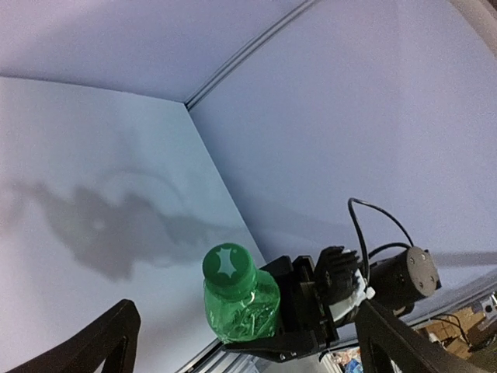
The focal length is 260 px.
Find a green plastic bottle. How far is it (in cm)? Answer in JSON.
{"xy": [242, 293], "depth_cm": 14.5}
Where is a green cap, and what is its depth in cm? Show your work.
Position in the image: (230, 272)
Endpoints: (229, 243), (229, 298)
Span in the image = 298 - 243 = 55 px
True span ≈ 3.2 cm
Distance = focal length * true span / span in the image = 260 * 3.2 / 55 = 15.1 cm
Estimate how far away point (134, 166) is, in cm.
59.3
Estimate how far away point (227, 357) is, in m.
0.502
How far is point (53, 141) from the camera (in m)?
0.441
